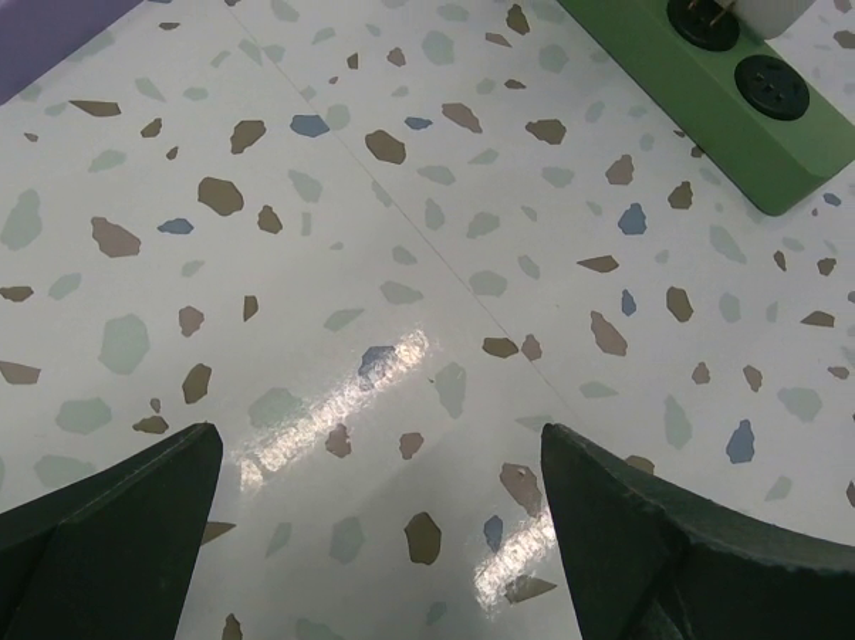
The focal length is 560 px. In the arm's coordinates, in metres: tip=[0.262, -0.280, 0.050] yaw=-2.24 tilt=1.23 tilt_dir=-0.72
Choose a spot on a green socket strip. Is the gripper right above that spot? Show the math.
Green socket strip: at (777, 162)
Where the gripper would land: (365, 463)
Gap right in the image ≈ 0.177 m
Gap up in the image ≈ 0.132 m
Image right, in the arm's axes = (cos(yaw), sin(yaw)) = (cos(-2.24), sin(-2.24)) = (-0.620, -0.784)
Image up, in the arm's axes = (-sin(yaw), cos(yaw)) = (0.784, -0.620)
Move = gap right * image right + gap up * image up = 0.177 * (-0.620, -0.784) + 0.132 * (0.784, -0.620) = (-0.006, -0.221) m
New position = tip + move = (0.262, -0.280) + (-0.006, -0.221) = (0.256, -0.501) m
Distance to move = sqrt((-0.006)^2 + (-0.221)^2) = 0.221 m
Lined up (within 0.02 m)? 0.221 >= 0.02, so no
